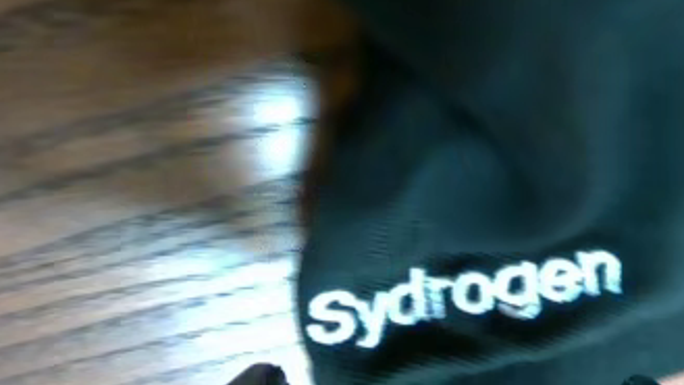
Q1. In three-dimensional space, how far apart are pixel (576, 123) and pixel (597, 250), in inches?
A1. 1.0 inches

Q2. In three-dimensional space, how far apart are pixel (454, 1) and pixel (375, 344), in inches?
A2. 2.1 inches

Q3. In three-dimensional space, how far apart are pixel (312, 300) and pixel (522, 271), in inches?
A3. 1.3 inches

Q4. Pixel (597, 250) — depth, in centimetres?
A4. 10.6 centimetres

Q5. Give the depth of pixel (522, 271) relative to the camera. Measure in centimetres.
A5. 10.7 centimetres

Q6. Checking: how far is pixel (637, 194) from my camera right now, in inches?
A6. 4.0 inches

